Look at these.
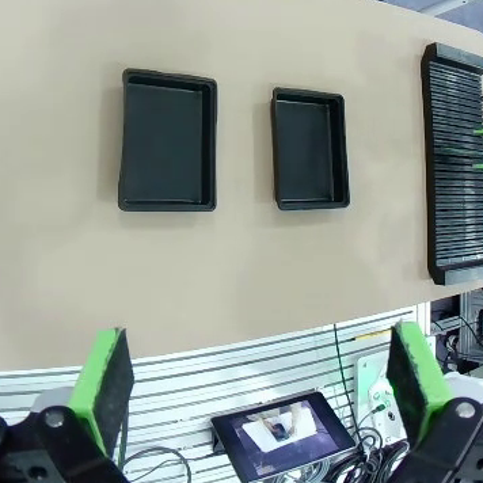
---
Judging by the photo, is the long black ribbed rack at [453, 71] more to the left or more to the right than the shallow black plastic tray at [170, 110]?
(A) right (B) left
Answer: A
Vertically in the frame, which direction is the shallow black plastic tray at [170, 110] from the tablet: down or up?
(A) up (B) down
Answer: A
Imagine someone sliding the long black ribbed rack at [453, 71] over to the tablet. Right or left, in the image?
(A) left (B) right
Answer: A
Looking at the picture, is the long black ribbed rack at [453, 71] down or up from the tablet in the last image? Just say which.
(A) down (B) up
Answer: B
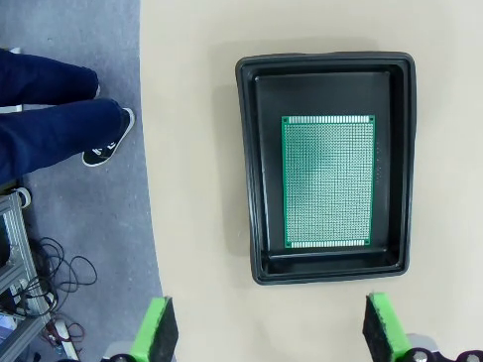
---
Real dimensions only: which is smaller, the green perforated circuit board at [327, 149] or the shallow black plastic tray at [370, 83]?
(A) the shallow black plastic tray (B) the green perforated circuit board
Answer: B
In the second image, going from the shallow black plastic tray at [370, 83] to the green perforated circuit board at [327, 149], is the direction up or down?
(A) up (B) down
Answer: B
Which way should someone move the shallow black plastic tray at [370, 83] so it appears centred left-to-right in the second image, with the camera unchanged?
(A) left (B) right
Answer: A
